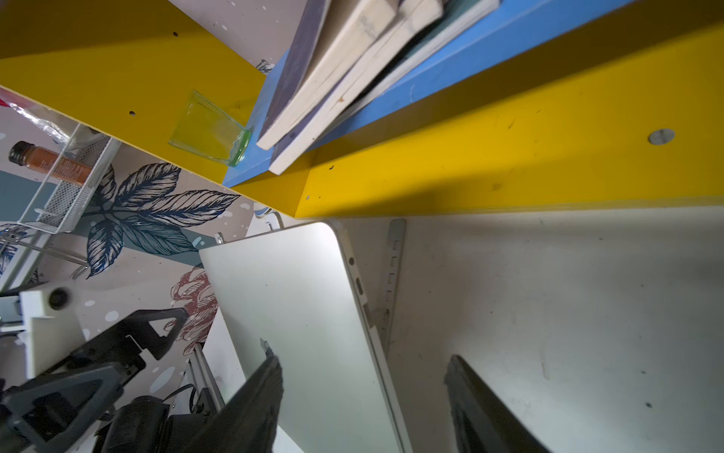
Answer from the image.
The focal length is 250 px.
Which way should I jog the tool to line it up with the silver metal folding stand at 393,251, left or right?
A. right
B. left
A
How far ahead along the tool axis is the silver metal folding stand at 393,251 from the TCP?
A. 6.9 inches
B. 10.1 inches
A
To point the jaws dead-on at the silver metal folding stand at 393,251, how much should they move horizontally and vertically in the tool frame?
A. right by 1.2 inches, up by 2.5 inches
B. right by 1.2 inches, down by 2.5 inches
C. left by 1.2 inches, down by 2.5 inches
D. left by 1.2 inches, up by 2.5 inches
B
